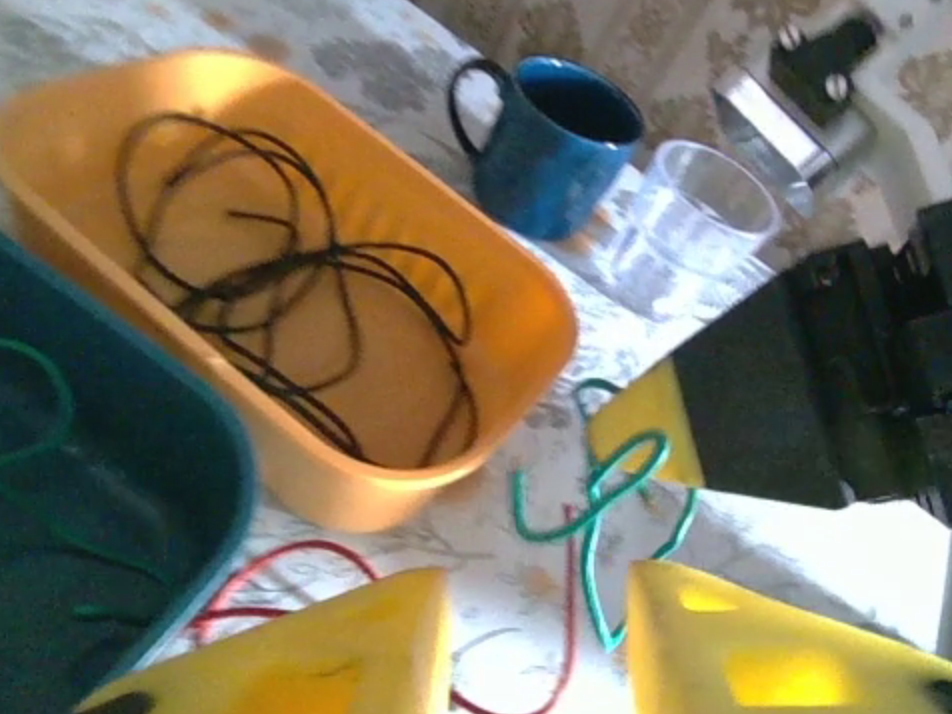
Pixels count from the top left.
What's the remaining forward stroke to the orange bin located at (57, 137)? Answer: 26.9cm
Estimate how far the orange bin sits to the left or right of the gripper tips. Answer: 20.7cm to the left
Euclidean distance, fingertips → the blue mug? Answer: 37.3cm
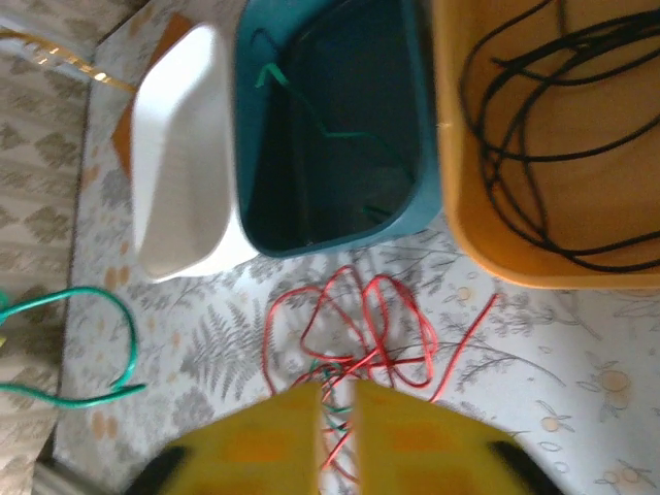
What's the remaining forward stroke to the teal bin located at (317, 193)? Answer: 27.3cm
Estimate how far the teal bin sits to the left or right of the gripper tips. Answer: 1.3cm to the left
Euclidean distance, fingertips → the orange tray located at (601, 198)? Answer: 20.8cm
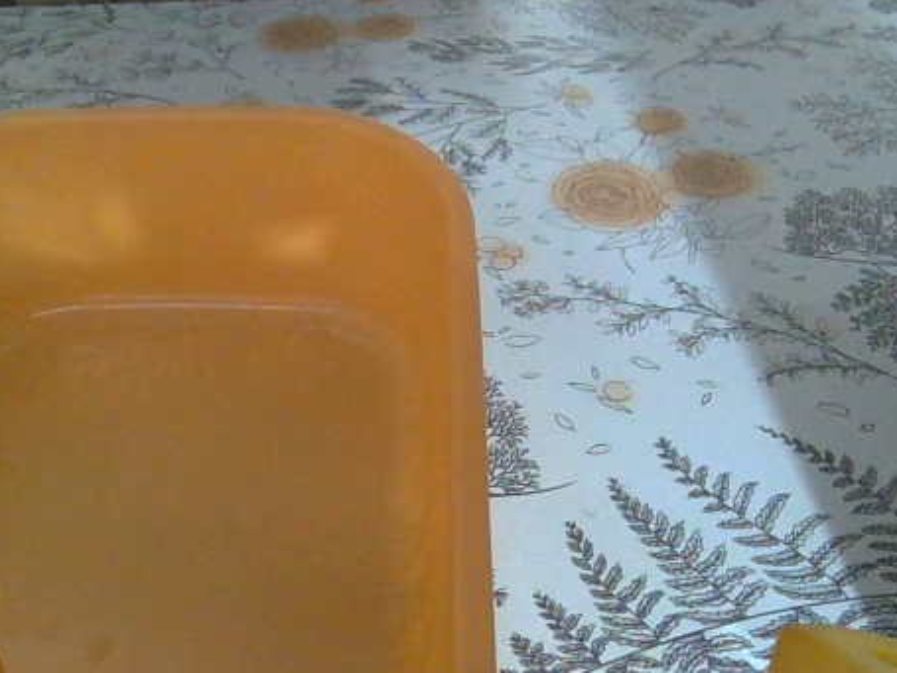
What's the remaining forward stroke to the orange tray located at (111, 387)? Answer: 12.9cm
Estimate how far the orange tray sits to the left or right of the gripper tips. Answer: 7.7cm to the left
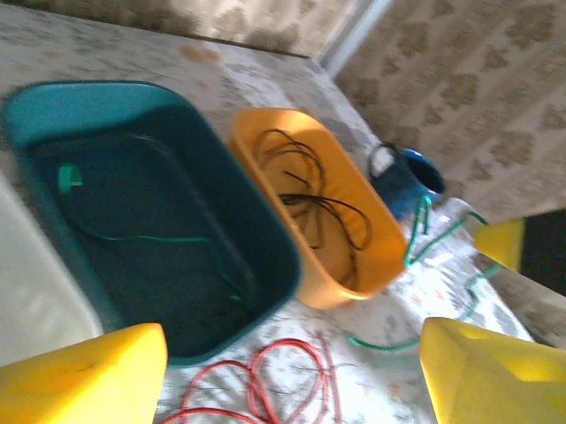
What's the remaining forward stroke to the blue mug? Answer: 38.6cm
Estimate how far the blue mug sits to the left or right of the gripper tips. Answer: 17.3cm to the right
